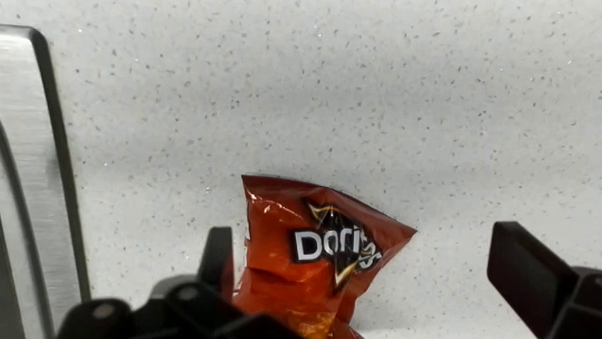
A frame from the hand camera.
camera to the point at x=352, y=205 distance pls
A rough figure will do. The distance from the camera to the point at x=352, y=205 is 0.32 m.
distance camera the point at x=236, y=185
A rough figure will do. Seen from the camera, the point at x=236, y=185 lies at a depth of 0.32 m.
what is the distance from camera to the point at x=490, y=302 minus the distance to the point at x=133, y=320
A rough figure will do. The offset in depth of the point at x=490, y=302 relative to the point at x=133, y=320 is 0.29 m.
Estimate, in the real 3D scene, the distance from the point at x=490, y=302 to the point at x=236, y=185. A rough figure will do. Straight-line distance, the point at x=490, y=302 to the point at x=236, y=185: 0.24 m.
Report the depth value at the point at x=112, y=263. A rough figure will do. The camera sees the point at x=112, y=263 at a depth of 0.32 m.
What's the camera depth reading for the point at x=281, y=56? A rough figure will do. The range from the camera to the point at x=281, y=56 is 0.29 m.
How far off is the point at x=0, y=31 from whoever took this picture? A rough figure will do. The point at x=0, y=31 has a depth from the camera of 0.25 m.
